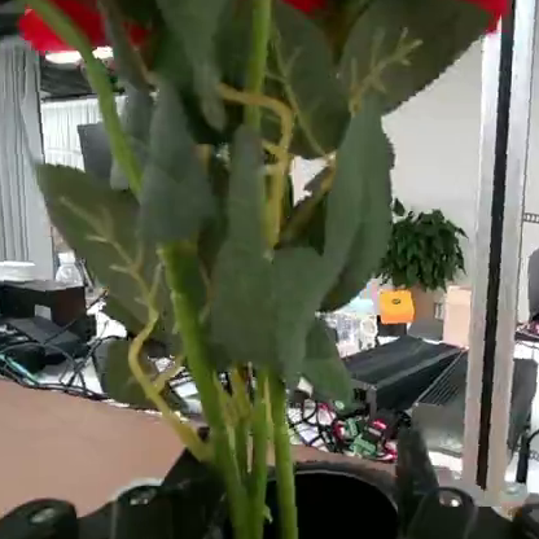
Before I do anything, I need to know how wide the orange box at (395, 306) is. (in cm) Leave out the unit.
7.6
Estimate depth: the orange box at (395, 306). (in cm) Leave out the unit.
113.5
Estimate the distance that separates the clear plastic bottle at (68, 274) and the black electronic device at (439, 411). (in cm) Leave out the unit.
95.2
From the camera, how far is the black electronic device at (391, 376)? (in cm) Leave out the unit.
71.1
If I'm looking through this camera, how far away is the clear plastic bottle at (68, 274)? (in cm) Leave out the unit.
116.4
